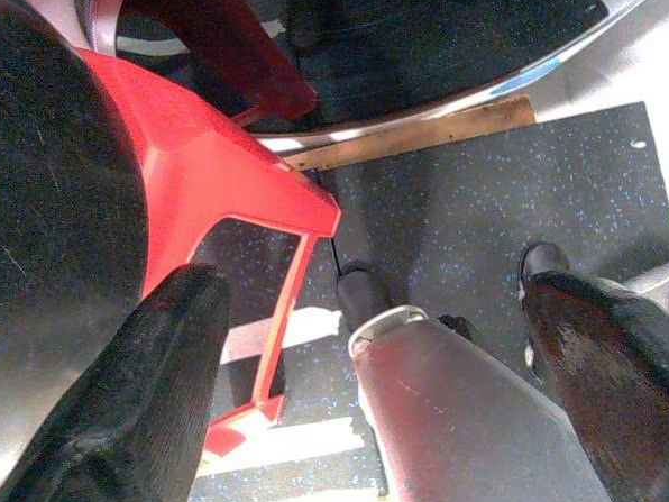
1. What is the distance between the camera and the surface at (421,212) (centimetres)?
The depth is 63.8 centimetres.
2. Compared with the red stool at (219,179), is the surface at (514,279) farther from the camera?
yes
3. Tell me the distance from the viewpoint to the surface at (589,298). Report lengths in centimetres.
I'd estimate 8.0 centimetres.
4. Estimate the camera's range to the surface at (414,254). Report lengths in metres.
0.638 metres or so.
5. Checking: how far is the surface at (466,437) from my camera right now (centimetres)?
14.7 centimetres from the camera.
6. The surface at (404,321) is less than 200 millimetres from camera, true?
no
